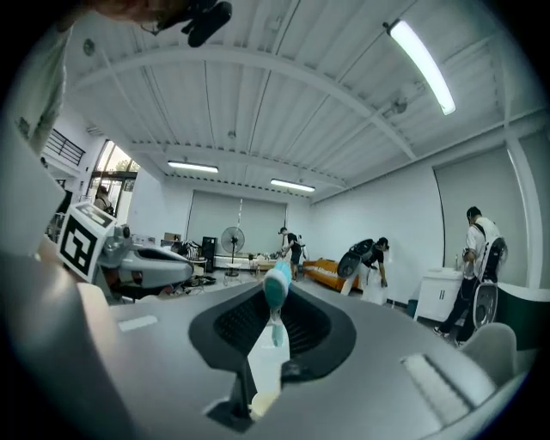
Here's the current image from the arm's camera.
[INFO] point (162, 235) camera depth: 3.45 m
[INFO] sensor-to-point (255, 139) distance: 2.06 m
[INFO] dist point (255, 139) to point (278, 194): 2.67 m
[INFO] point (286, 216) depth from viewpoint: 4.66 m
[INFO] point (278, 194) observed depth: 4.63 m
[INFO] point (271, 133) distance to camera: 1.90 m
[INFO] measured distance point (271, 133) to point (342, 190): 2.48 m
